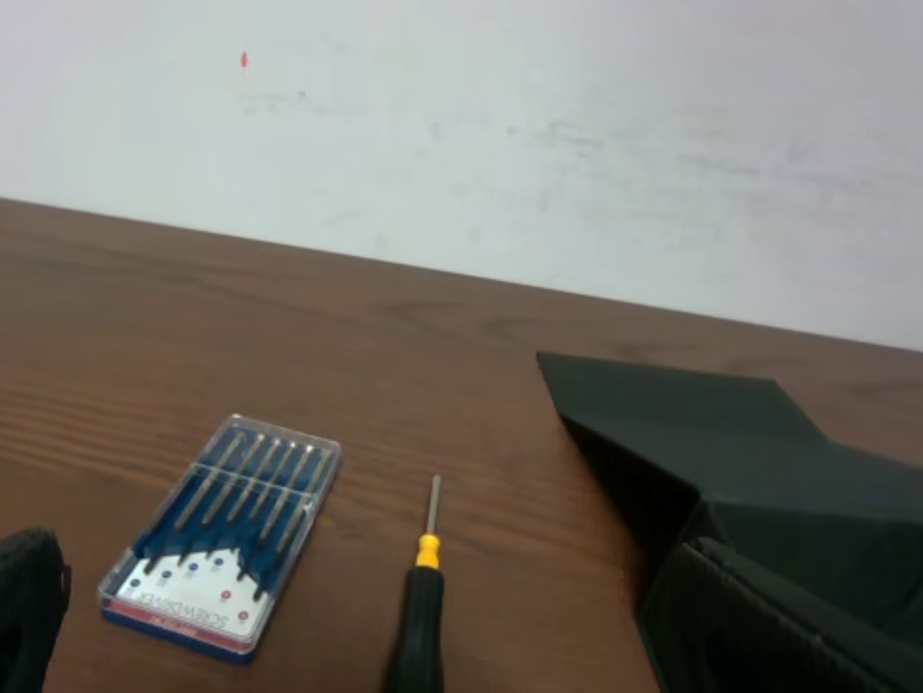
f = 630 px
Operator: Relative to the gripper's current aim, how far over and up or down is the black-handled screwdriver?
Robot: 2.0 centimeters right, 15.1 centimeters down
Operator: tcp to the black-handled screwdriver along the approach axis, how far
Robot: 10.2 centimeters
